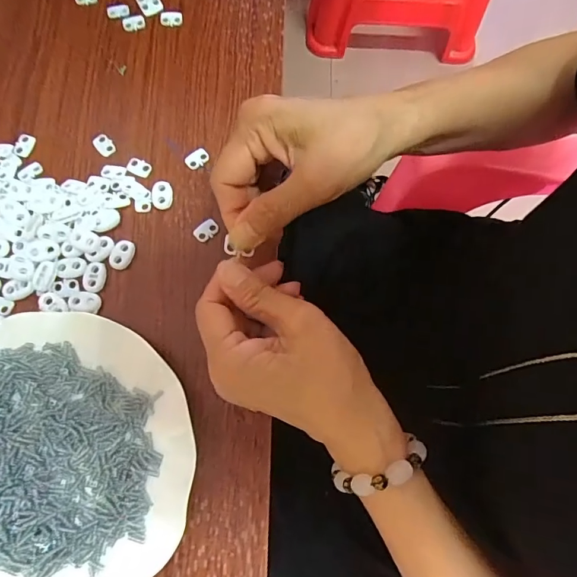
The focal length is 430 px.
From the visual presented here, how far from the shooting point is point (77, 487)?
0.28 metres

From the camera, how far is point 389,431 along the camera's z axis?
0.23 metres

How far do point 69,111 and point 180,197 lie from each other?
11.7cm

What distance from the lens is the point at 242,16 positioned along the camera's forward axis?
386mm

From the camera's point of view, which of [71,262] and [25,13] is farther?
[25,13]

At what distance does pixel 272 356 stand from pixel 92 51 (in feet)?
1.03

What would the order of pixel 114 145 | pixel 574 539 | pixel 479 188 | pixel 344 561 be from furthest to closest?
pixel 479 188
pixel 344 561
pixel 114 145
pixel 574 539

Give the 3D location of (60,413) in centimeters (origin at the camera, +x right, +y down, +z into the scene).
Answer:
(-15.2, 8.3, 28.6)

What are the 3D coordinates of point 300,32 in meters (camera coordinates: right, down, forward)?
(0.027, -0.572, 0.959)

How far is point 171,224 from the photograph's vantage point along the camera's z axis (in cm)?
33.3

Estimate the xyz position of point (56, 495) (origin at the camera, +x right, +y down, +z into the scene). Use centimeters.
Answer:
(-14.9, 13.2, 27.4)

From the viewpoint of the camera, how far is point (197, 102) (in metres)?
0.36

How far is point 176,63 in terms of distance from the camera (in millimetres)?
367

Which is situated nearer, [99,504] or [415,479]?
[415,479]

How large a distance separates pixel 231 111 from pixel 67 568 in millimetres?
345

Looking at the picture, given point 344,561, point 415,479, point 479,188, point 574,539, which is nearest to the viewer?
point 415,479

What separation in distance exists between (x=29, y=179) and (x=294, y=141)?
0.740 feet

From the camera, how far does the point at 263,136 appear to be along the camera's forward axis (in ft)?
0.77

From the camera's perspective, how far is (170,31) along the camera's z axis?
1.229ft

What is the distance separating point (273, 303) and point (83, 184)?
199 millimetres

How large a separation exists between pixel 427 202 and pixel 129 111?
0.983 feet

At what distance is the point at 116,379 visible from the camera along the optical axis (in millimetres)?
292

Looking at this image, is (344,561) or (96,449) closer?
(96,449)
